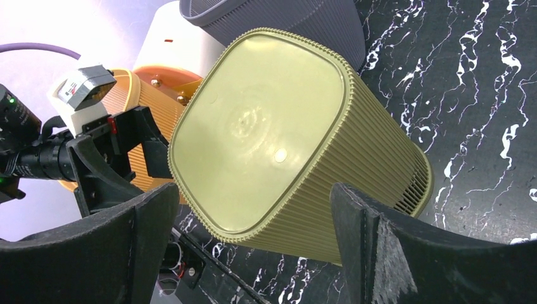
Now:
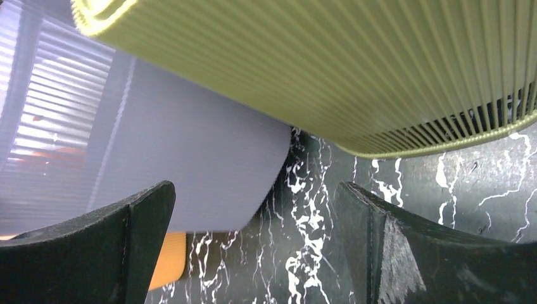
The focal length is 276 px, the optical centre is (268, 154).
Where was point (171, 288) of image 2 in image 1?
hidden
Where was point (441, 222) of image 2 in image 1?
[437, 199]
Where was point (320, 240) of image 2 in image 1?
hidden
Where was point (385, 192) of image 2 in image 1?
hidden
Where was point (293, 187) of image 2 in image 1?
hidden
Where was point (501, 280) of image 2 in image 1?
on the gripper
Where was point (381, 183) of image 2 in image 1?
hidden
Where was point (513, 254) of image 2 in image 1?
on the gripper
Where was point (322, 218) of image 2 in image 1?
hidden
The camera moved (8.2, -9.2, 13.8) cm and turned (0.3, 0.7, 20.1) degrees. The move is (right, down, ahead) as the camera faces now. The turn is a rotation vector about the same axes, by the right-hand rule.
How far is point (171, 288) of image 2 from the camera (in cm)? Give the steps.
Match in image 1: hidden, so can't triangulate
Estimated depth ≈ 57.3 cm
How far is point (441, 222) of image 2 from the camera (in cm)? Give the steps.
Match in image 1: (437, 199)
Lens distortion: small
With the camera's turn undone = (437, 199) rotated by (-0.3, -0.7, -20.1) degrees = (438, 140)
Parallax in y = 140 - 222 = -82 px
Pixels from centre = 140 - 154 = -14 px
Depth = (focal length · move down - pixels from centre · move ahead) / parallax = (276 · (-9.2) - (-14) · 13.8) / (-82) = (-2539.2 - (-193.2)) / (-82) = -2346 / (-82) = 28.6 cm
